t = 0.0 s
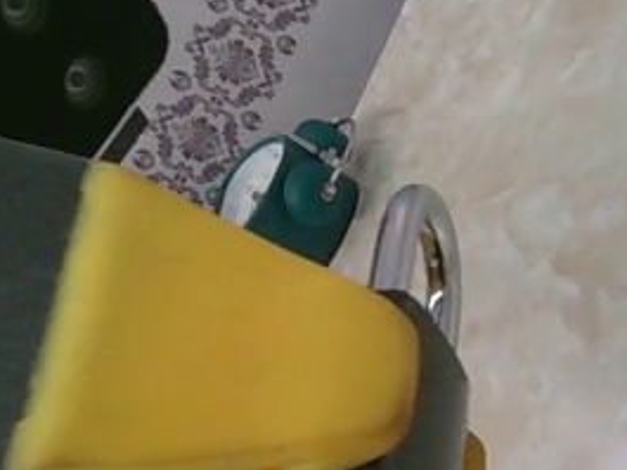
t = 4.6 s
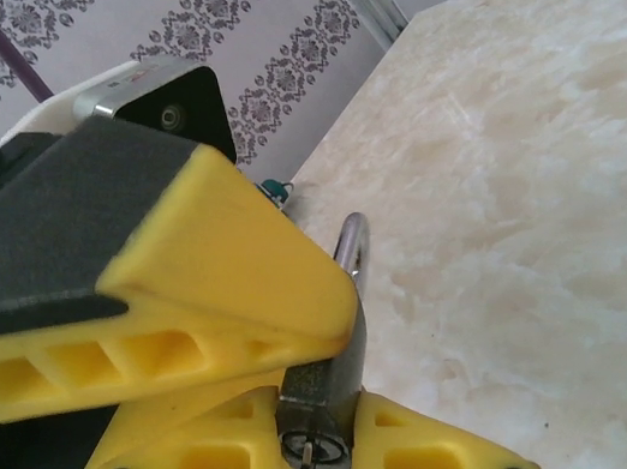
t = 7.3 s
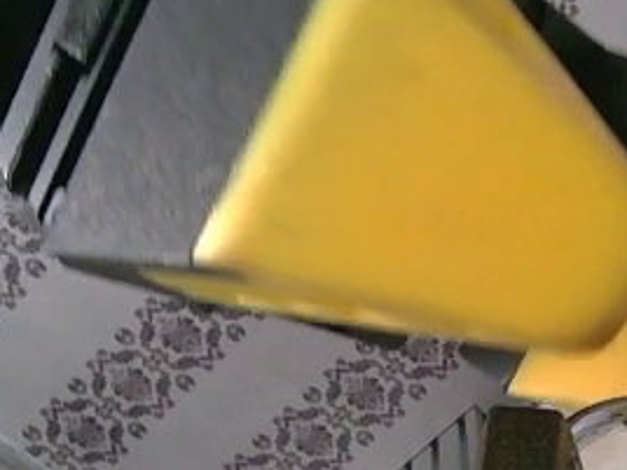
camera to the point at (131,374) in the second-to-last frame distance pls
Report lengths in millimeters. 70mm, roughly.
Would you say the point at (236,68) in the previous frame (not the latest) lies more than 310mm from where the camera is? Yes.
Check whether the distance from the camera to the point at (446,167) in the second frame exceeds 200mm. Yes.
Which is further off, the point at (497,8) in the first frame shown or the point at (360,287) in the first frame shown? The point at (497,8) in the first frame shown is deeper.
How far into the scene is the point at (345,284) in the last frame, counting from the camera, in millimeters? 81mm.
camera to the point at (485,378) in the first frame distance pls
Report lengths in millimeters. That's 362mm.
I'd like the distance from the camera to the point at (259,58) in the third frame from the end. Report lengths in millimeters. Close to 685mm.
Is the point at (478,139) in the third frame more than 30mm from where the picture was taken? Yes.
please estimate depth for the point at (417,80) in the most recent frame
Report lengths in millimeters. About 79mm.
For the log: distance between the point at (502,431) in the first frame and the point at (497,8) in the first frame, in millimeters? I get 260mm.
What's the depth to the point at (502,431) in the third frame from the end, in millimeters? The camera is 338mm from the point at (502,431) in the third frame from the end.
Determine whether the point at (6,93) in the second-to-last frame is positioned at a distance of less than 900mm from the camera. Yes.
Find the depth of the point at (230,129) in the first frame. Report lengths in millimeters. It's 679mm away.
